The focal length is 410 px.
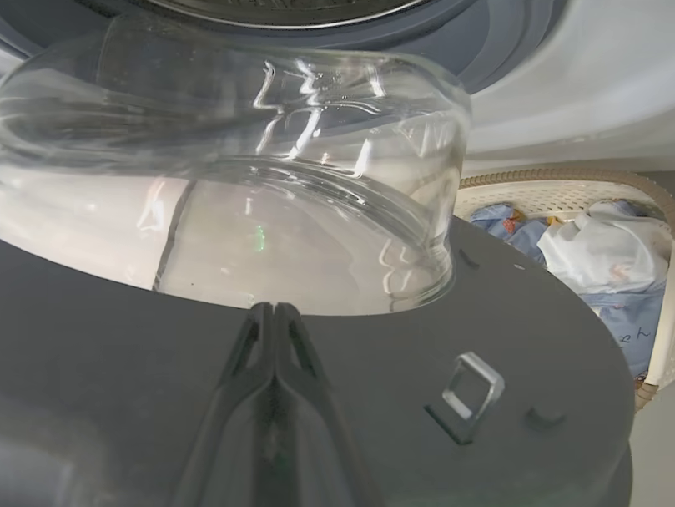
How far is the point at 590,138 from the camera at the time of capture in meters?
0.327

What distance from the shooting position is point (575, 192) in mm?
455

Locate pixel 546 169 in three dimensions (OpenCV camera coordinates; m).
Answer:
(0.198, -0.082, 0.443)

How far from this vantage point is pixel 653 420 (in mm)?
496

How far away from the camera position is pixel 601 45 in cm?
18.2

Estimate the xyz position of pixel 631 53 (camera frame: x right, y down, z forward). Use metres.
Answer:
(0.117, -0.081, 0.187)

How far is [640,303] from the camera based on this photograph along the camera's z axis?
1.472 feet

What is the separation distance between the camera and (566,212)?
52.5 cm

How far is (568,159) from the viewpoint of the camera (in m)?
0.403

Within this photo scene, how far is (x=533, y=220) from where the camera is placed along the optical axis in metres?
0.569

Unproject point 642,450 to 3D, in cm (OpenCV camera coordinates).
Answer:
(32.3, 21.1, 50.3)

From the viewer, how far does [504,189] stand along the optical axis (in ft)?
1.651
